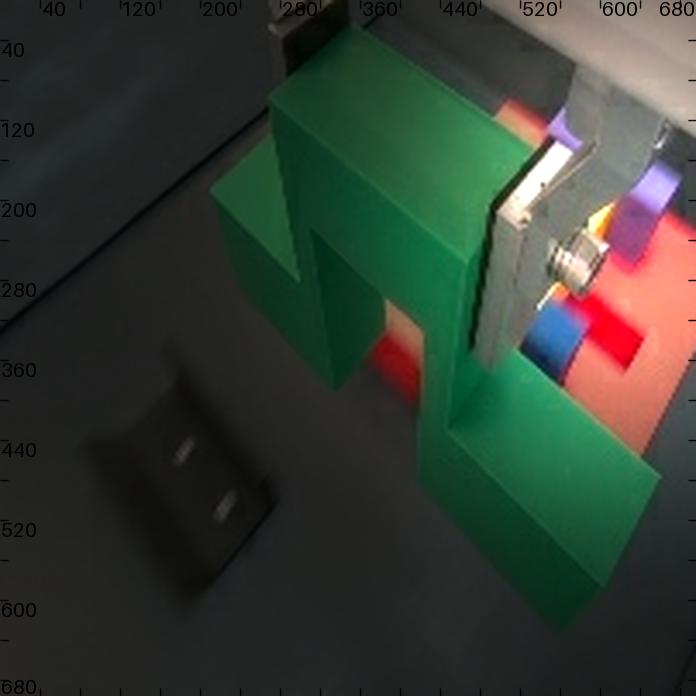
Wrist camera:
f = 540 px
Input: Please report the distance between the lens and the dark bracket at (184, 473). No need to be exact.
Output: 42cm
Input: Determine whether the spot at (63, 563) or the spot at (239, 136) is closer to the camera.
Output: the spot at (63, 563)
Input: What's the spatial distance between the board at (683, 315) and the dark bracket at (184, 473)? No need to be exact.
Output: 40cm
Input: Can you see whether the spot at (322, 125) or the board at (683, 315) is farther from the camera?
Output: the board at (683, 315)
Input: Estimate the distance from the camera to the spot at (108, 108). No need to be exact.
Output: 52cm
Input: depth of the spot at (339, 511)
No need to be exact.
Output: 41cm
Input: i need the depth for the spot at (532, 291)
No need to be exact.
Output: 12cm
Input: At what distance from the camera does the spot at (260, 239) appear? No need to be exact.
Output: 19cm
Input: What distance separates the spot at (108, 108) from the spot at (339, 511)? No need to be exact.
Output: 36cm
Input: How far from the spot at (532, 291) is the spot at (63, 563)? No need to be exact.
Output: 40cm
